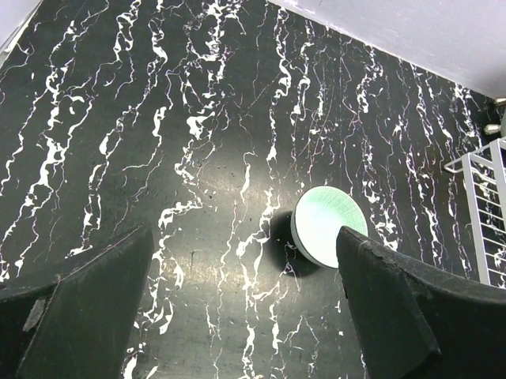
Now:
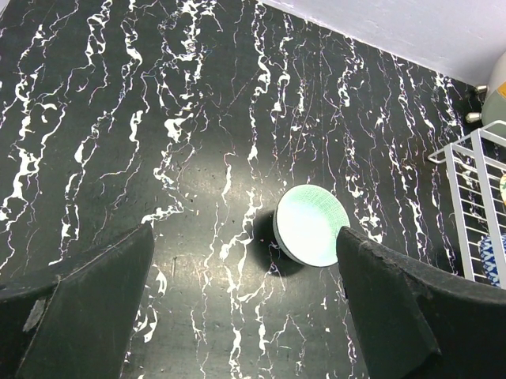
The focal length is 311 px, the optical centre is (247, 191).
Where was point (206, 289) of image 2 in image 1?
[222, 285]
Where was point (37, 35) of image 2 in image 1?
[69, 31]
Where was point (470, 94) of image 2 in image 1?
[488, 106]
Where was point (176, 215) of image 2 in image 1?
[195, 210]
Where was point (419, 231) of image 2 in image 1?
[435, 240]
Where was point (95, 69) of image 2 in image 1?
[122, 65]
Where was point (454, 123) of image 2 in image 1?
[472, 134]
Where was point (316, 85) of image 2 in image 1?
[336, 90]
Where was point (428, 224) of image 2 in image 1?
[444, 233]
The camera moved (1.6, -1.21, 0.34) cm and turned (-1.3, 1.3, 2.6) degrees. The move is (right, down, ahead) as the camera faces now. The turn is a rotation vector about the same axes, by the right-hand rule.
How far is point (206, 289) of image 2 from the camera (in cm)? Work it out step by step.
Match in image 1: (222, 285)
Lens distortion: small
Corrected for the turn = (222, 285) rotated by (1.3, -1.3, -2.6) degrees = (219, 279)
Shift in x = 219 − 206 = 13 px
Pixels from centre = 219 − 247 = -28 px
Depth = (focal length × move right − pixels from centre × move ahead) / shift = (311 × 1.6 − (-28) × 0.34) / 13 = (497.6 − (-9.52)) / 13 = 507.12 / 13 = 39.0 cm
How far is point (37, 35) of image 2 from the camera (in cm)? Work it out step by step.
Match in image 1: (69, 31)
Lens distortion: small
Corrected for the turn = (69, 31) rotated by (1.3, -1.3, -2.6) degrees = (50, 28)
Shift in x = 50 − 37 = 13 px
Pixels from centre = 50 − 247 = -197 px
Depth = (focal length × move right − pixels from centre × move ahead) / shift = (311 × 1.6 − (-197) × 0.34) / 13 = (497.6 − (-66.98)) / 13 = 564.58 / 13 = 43.4 cm
